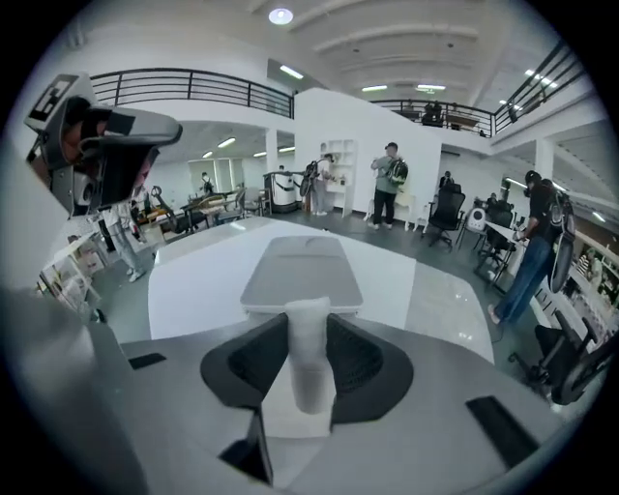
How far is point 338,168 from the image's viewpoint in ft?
11.129

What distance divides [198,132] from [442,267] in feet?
20.043

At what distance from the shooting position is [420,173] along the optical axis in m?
2.446

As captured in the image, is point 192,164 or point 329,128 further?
point 192,164

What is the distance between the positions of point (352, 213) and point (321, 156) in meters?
1.748

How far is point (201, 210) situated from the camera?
85.77 inches

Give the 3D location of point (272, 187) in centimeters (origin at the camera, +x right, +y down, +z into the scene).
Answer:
(-94.9, -144.2, 341.8)

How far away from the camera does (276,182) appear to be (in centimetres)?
335.1

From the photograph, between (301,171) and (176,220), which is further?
(301,171)

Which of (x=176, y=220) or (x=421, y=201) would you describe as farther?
(x=421, y=201)

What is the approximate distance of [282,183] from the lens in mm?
3372

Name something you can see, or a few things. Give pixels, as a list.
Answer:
- grey box [301, 274]
- small white roll [309, 372]

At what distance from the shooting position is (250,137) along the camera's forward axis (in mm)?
4179

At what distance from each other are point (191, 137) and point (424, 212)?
6.365 m

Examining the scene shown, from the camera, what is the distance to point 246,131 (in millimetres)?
3594

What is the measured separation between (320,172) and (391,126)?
75.08 inches

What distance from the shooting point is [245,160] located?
20.415 feet

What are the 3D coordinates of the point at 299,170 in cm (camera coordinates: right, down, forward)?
(-34.0, -227.2, 415.6)
